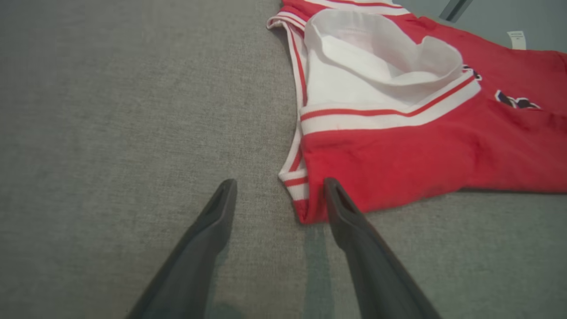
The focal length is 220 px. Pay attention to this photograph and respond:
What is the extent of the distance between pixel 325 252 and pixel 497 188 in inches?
5.25

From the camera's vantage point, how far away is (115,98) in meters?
0.124

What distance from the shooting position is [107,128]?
115 millimetres

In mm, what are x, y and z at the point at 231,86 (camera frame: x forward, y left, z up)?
(147, 37, 56)

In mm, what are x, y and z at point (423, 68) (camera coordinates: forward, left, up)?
(153, -98, 72)

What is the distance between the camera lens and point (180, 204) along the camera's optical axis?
108 mm

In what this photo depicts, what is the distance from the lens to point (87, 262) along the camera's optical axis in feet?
0.296

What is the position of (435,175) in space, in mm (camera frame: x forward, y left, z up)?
(127, -88, -4)

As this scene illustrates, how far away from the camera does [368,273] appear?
0.204 ft

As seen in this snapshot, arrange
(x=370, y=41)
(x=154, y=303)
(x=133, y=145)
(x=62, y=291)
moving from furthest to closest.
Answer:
(x=370, y=41)
(x=133, y=145)
(x=62, y=291)
(x=154, y=303)

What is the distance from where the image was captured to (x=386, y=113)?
0.136m

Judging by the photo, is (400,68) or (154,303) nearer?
(154,303)

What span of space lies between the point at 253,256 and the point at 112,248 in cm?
6.4

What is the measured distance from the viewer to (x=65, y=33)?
0.140m

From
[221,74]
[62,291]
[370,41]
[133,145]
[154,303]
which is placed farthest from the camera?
[370,41]

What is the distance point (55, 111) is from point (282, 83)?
0.449 ft

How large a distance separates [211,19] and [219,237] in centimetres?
18.5

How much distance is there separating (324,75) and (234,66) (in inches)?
2.53

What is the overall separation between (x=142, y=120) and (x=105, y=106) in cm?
2.3

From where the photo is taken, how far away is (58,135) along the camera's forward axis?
107mm

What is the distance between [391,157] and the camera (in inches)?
4.90

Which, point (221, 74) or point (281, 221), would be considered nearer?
point (281, 221)

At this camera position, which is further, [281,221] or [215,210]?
[281,221]
